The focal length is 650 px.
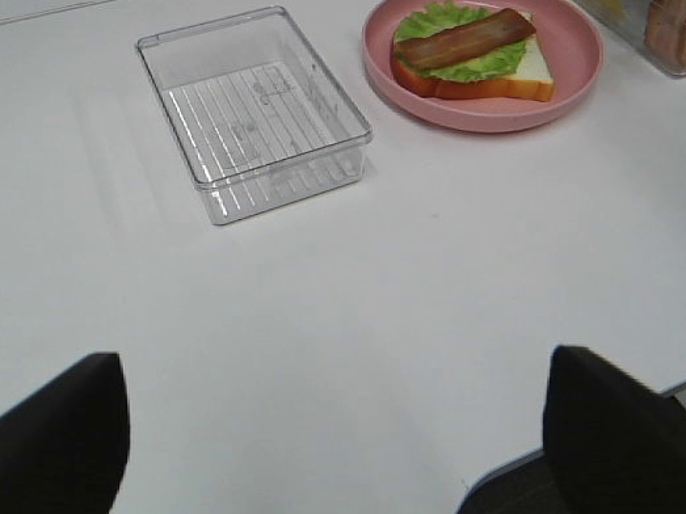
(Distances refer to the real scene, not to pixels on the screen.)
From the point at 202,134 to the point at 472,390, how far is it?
0.982ft

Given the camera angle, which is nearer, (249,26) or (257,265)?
(257,265)

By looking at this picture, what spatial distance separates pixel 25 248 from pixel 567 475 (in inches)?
17.03

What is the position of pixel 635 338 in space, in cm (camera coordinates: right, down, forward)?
(18.3, 5.1, 41.4)

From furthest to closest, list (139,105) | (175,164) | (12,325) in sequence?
(139,105) > (175,164) > (12,325)

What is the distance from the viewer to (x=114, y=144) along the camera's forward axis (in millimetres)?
523

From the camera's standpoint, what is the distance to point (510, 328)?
419mm

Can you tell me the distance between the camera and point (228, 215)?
465mm

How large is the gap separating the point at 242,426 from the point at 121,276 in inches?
5.57

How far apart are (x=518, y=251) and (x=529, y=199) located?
5.2 centimetres

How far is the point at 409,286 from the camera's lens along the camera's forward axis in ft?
1.44

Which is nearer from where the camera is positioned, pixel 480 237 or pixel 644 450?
pixel 644 450

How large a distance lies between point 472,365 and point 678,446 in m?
0.32

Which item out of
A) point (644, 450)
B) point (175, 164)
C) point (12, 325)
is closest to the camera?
point (644, 450)

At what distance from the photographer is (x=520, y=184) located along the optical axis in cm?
49.9

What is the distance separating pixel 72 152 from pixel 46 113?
0.199 ft

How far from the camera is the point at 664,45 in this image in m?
0.58

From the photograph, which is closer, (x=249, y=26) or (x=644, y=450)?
(x=644, y=450)

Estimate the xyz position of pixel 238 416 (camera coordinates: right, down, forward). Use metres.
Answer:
(-0.061, 0.092, 0.380)

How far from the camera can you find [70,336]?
413 millimetres

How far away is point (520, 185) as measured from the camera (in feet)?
1.63

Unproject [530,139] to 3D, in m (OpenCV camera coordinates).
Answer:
(0.154, -0.096, 0.529)

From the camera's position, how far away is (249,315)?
42.3 cm
